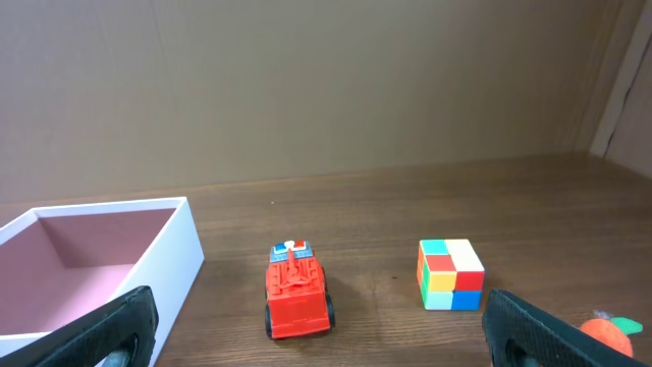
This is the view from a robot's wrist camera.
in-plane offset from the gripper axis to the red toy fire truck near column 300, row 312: 2.0 centimeters left, 14.0 centimeters down
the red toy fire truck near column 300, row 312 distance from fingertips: 19.3 centimeters
